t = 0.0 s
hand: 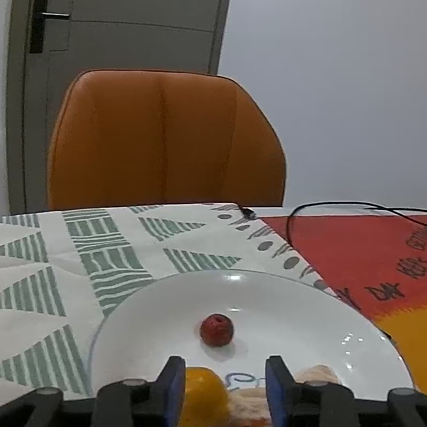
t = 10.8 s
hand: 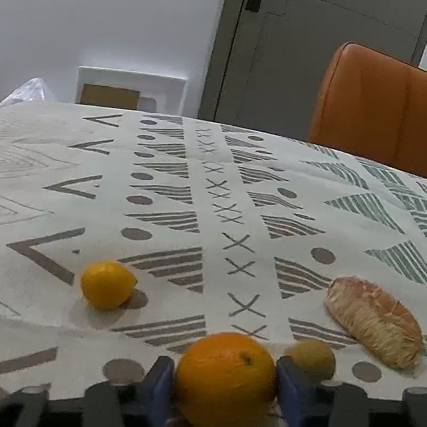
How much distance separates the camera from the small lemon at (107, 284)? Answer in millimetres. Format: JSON {"answer_mm": 187}
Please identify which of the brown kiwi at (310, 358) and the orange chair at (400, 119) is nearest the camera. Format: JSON {"answer": "brown kiwi"}
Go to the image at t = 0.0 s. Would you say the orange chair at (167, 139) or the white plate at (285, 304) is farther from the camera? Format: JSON {"answer": "orange chair"}
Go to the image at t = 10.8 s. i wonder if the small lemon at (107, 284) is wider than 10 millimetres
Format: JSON {"answer": true}
